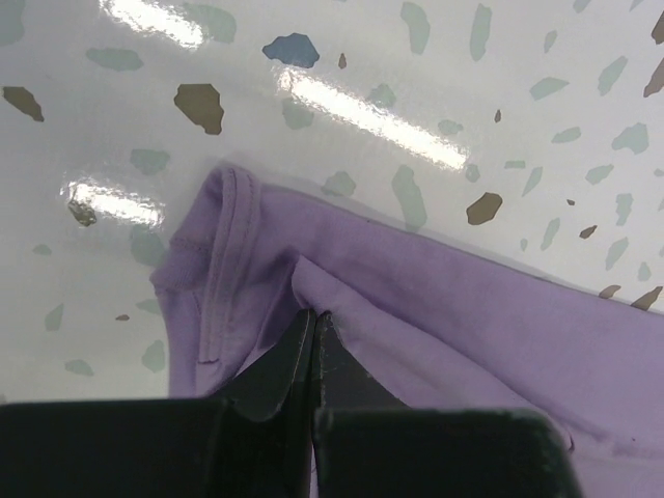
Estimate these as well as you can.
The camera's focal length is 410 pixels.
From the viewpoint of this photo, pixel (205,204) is 0.155 m away.
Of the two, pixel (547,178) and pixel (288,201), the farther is pixel (547,178).
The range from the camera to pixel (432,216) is 0.186 m.
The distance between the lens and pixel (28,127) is 0.135 m.
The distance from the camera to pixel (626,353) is 0.252 m.
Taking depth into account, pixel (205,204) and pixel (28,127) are 0.062 m apart.
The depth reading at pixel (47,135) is 0.137 m.
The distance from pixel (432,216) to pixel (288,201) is 0.068 m.
